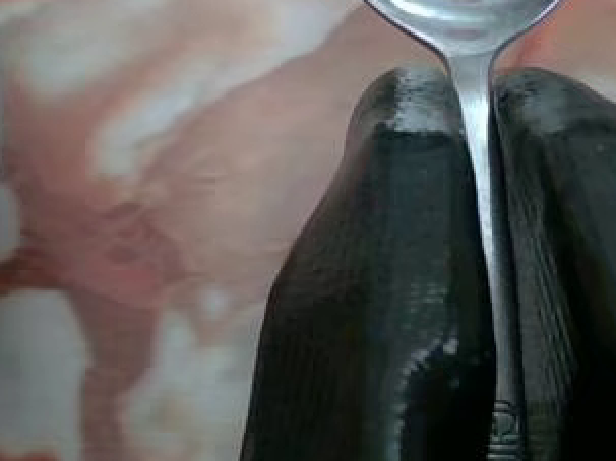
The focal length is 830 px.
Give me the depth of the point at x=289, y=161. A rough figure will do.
roughly 16 centimetres

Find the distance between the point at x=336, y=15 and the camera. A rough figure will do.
roughly 18 centimetres

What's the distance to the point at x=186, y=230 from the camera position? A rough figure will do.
roughly 15 centimetres

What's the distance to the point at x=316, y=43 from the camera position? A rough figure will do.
roughly 18 centimetres

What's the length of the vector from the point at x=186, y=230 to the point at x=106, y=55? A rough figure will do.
roughly 5 centimetres

